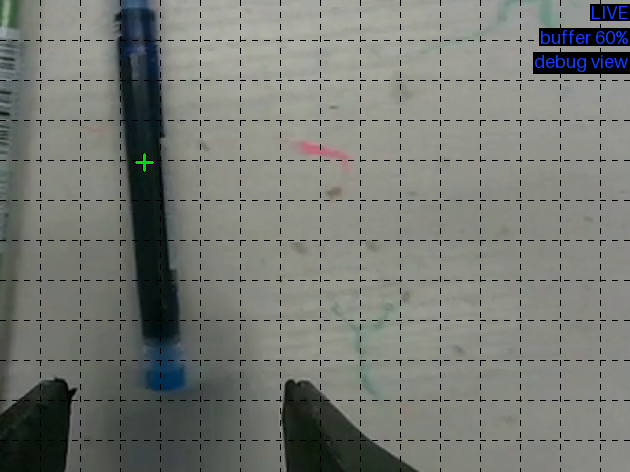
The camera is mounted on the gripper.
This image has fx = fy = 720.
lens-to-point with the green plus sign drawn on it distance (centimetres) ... 15.9
